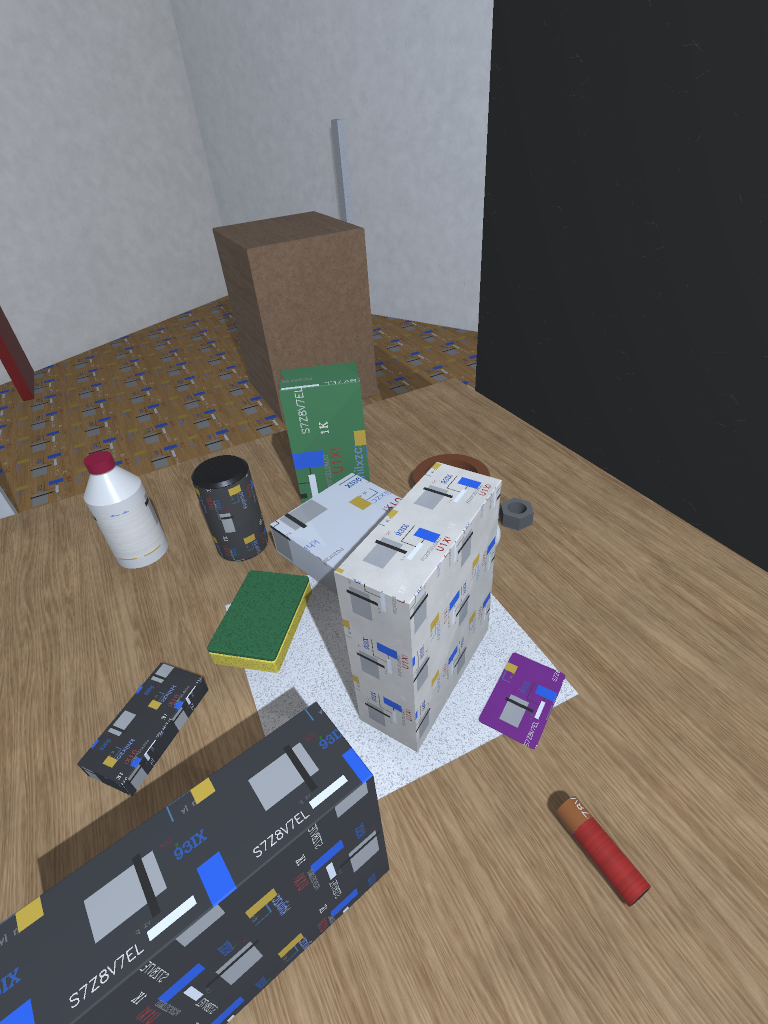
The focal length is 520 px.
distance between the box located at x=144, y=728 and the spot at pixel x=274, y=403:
204.4 cm
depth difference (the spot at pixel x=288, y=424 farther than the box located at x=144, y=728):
19.9 cm
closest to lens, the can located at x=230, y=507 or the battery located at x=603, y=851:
The battery
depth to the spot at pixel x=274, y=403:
237.5 cm
